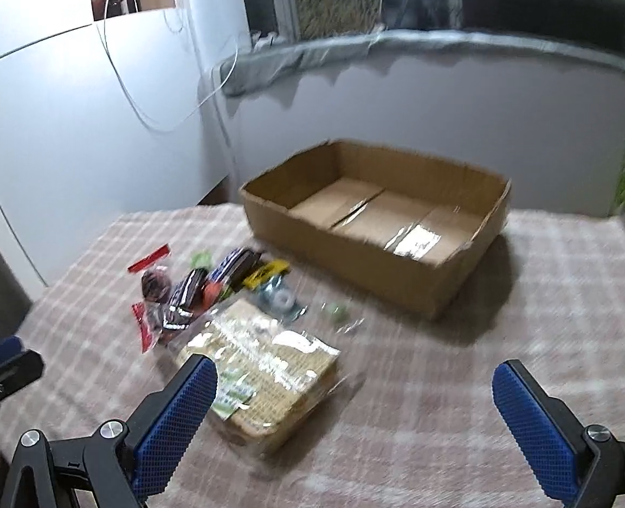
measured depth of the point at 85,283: 41 centimetres
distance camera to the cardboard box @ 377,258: 25 centimetres
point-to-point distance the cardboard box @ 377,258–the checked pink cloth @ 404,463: 15 centimetres
